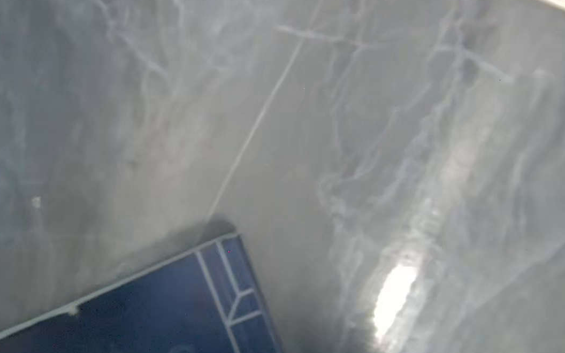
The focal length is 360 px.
1. From where this photo was taken, how far away is the spot at (84, 314)?
1. 0.086 meters
2. 0.045 meters
3. 0.161 meters
1. 0.086 meters
2. I want to know how far the spot at (388, 237) is from the camera.
1. 0.167 meters
2. 0.063 meters
3. 0.039 meters
4. 0.103 meters
4. 0.103 meters
3. Along the viewing direction, how far away is the spot at (456, 308)?
1. 0.104 meters
2. 0.170 meters
1. 0.104 meters
4. distance the spot at (265, 246) and the spot at (325, 290)
0.019 meters
5. Is the separation between the spot at (308, 143) and the camera under 0.05 meters?
1. Yes
2. No
2. No
6. Depth estimate for the spot at (90, 289), please.
1. 0.091 meters
2. 0.046 meters
3. 0.065 meters
4. 0.128 meters
1. 0.091 meters
7. Tell me how far into the scene the spot at (265, 246) sits, measured from the camera.
1. 0.062 meters
2. 0.039 meters
3. 0.098 meters
4. 0.156 meters
3. 0.098 meters
8. Can you tell how far the spot at (325, 290) is from the camera?
1. 0.028 meters
2. 0.043 meters
3. 0.065 meters
4. 0.100 meters
4. 0.100 meters
